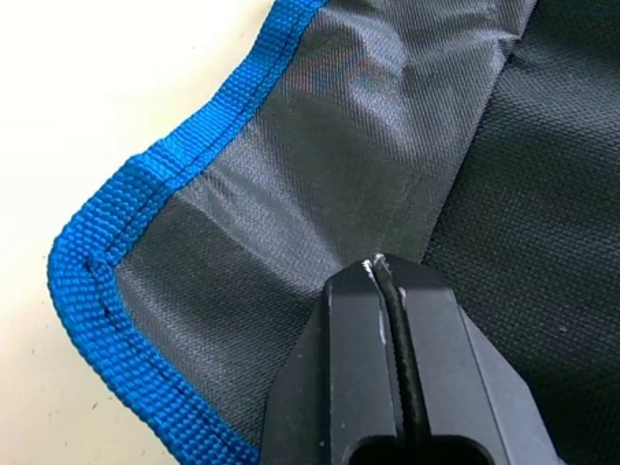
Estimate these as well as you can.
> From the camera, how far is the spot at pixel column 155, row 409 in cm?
8.1
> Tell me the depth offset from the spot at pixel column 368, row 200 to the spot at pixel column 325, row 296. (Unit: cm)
-2.9
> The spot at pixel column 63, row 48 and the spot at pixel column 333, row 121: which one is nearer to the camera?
spot at pixel column 333, row 121
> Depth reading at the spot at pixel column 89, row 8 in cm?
15.8
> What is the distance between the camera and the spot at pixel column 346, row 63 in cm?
11.8
